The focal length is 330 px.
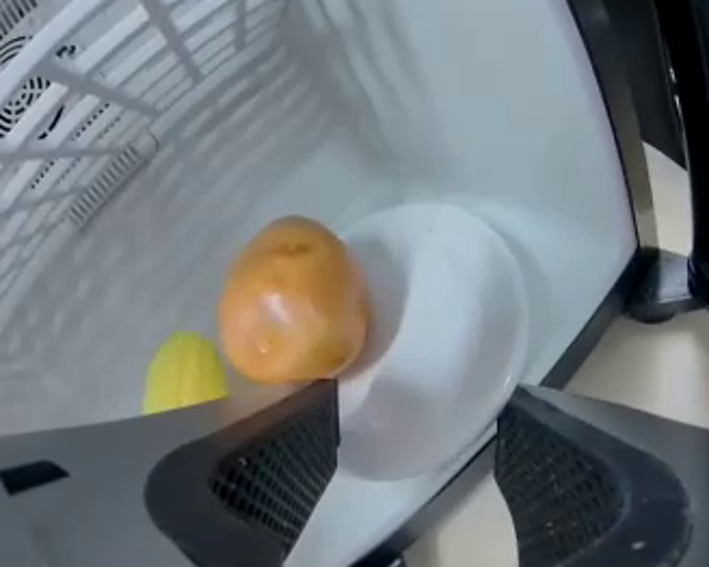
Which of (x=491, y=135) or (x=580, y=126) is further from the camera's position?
(x=491, y=135)

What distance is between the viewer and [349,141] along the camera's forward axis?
0.742 feet

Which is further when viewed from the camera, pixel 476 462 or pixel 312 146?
pixel 312 146

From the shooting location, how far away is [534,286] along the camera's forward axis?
120 mm

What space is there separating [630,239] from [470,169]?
0.080 meters

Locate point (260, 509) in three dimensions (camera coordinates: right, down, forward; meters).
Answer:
(-0.025, 0.059, 0.079)

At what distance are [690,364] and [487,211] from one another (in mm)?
121

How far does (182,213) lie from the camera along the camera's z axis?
22.1 centimetres

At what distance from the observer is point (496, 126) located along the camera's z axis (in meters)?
0.106

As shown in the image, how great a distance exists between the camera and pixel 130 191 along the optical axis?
20.3 centimetres

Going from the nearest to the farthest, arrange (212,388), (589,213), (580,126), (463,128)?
(580,126), (589,213), (463,128), (212,388)

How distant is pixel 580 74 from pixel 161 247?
0.260m

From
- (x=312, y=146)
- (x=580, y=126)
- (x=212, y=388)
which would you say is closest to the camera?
(x=580, y=126)

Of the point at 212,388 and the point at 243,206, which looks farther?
the point at 243,206

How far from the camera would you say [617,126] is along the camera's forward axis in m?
0.070

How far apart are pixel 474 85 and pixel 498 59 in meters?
0.018

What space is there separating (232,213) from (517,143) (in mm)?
198

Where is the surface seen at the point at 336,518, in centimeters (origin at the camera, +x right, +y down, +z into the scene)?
(-1.0, 9.5, 12.2)

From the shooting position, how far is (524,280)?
0.124 meters

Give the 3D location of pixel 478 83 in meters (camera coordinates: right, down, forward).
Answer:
(0.042, -0.070, 0.094)

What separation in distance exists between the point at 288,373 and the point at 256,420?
42mm

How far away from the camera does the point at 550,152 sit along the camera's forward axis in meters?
0.096

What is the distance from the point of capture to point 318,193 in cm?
24.3
